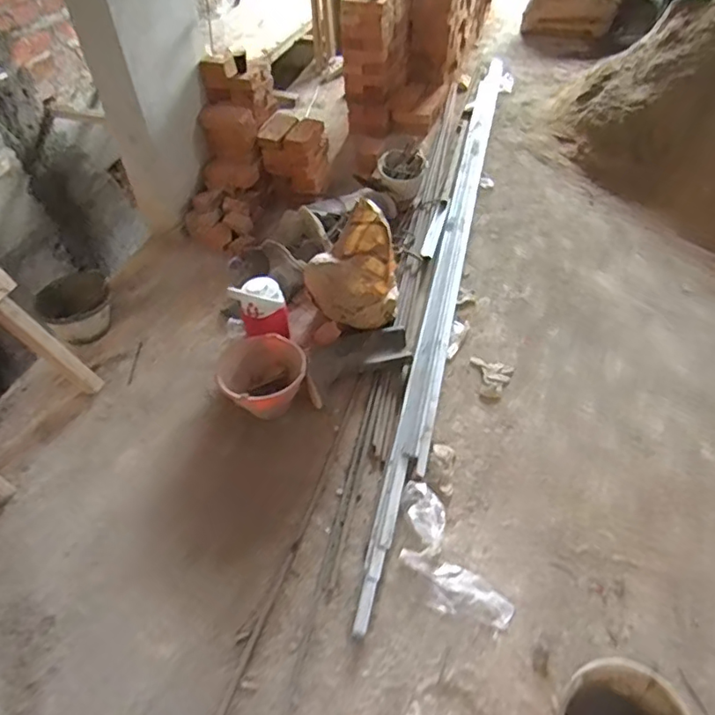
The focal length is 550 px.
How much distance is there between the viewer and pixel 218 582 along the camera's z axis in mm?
1408

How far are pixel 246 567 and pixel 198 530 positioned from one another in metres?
0.185

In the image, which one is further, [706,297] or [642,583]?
[706,297]

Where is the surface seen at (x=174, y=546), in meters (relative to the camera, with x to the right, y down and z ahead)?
(-0.490, 0.506, 1.487)

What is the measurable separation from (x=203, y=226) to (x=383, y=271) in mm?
955

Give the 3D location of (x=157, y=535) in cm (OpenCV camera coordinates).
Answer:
(-54.5, 48.5, 150.9)

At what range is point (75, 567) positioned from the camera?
56.87 inches

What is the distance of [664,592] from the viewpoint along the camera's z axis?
1.359 m

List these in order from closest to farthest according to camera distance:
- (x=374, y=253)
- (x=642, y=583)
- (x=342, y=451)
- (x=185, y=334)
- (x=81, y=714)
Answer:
(x=81, y=714)
(x=642, y=583)
(x=342, y=451)
(x=374, y=253)
(x=185, y=334)

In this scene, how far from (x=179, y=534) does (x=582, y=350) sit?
142.6cm

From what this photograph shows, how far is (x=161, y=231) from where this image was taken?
243.4 cm

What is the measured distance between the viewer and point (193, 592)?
4.600 ft

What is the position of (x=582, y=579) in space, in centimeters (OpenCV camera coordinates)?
(56.0, 55.3, 138.0)

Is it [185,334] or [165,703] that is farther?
[185,334]

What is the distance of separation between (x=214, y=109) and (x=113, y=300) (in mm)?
898

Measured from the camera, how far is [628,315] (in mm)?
2062

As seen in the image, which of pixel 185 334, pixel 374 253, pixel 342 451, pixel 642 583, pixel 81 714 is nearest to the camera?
pixel 81 714

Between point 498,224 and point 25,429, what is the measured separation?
1996mm

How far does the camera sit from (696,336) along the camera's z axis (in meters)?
1.952

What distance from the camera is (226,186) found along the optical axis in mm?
2392

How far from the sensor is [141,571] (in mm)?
1447

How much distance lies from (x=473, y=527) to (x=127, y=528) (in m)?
0.944

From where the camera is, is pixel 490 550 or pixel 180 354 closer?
pixel 490 550
